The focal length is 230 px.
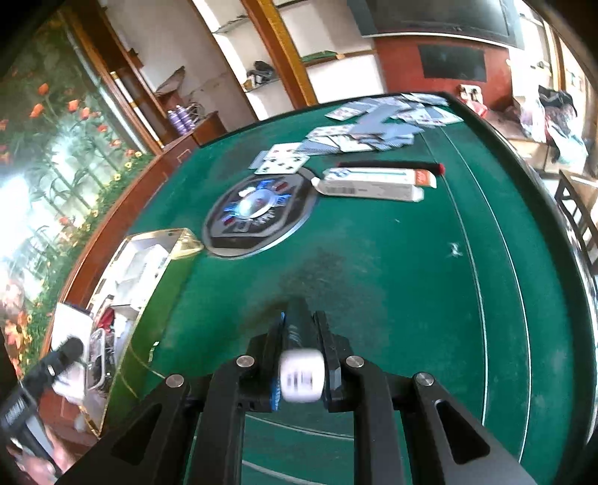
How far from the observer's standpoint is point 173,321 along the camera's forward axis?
0.829 feet

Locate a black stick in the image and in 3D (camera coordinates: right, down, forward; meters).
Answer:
[389, 164], at (0.123, -0.122, 0.266)

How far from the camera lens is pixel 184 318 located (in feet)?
0.819

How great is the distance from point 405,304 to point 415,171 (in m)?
0.164

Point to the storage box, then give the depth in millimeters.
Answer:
(157, 233), 335 millimeters

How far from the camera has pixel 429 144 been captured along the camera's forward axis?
283mm

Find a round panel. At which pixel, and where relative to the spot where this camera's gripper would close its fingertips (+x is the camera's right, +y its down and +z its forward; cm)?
(258,213), offset (-5.3, -9.9, 18.8)

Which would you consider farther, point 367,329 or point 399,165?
point 399,165

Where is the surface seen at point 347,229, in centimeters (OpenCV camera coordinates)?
(5.7, -3.0, 24.2)

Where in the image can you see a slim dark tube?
[299,328]

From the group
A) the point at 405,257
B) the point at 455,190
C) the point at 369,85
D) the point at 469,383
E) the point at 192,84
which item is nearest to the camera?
the point at 469,383

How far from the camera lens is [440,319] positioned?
0.496ft

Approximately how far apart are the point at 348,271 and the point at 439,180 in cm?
17.3

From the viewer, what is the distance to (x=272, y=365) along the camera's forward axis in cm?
7.9

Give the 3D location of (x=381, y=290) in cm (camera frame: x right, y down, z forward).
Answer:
(7.4, 2.8, 18.8)

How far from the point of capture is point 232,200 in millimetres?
369

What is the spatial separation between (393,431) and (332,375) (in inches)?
1.22

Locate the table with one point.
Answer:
(411, 280)

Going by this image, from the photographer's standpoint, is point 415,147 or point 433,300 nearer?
point 433,300

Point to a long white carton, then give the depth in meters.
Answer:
[374, 183], 0.245 meters

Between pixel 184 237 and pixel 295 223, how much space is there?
14.9cm

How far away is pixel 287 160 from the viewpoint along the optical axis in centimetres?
38.4

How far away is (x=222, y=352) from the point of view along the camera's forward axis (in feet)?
0.672
